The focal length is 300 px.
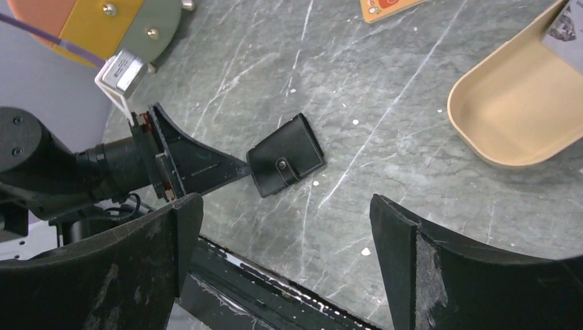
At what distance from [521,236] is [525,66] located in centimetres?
16.6

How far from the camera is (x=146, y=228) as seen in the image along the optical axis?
0.097 metres

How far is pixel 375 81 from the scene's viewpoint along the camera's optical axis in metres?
0.374

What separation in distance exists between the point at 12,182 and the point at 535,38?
18.40 inches

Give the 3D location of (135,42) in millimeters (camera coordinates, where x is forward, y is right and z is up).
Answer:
(545, -298, 222)

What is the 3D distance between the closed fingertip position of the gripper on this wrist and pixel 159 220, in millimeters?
61

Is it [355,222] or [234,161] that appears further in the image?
[355,222]

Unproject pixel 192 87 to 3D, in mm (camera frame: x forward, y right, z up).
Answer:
(558, -195, 142)

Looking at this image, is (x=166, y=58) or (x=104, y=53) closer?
(x=104, y=53)

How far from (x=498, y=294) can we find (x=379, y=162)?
311 mm

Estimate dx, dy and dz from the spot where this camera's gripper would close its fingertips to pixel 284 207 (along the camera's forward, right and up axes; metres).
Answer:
(0.269, -0.012, -0.043)

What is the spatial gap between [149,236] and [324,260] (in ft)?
1.012

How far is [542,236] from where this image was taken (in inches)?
10.67

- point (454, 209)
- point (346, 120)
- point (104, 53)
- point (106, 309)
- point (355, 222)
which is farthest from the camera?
point (104, 53)

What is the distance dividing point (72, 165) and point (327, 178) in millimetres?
274

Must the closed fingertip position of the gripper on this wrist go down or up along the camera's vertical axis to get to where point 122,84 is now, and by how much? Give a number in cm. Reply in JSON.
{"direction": "up", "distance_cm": 9.6}

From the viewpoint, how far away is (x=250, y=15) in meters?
0.505

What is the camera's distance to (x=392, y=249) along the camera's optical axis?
0.113m

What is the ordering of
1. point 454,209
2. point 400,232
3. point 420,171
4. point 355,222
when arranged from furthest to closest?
point 355,222 > point 420,171 > point 454,209 > point 400,232

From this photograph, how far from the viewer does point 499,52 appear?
10.87 inches

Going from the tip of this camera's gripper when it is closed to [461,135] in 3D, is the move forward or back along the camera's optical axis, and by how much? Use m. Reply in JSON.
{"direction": "forward", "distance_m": 0.137}

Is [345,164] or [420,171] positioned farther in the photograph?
[345,164]

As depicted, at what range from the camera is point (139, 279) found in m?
0.090

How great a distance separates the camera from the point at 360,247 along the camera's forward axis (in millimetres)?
356

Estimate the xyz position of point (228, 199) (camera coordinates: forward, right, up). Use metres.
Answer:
(0.474, -0.108, -0.056)

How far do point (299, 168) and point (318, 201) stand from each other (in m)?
0.051

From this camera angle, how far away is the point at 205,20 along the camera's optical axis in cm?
56.5
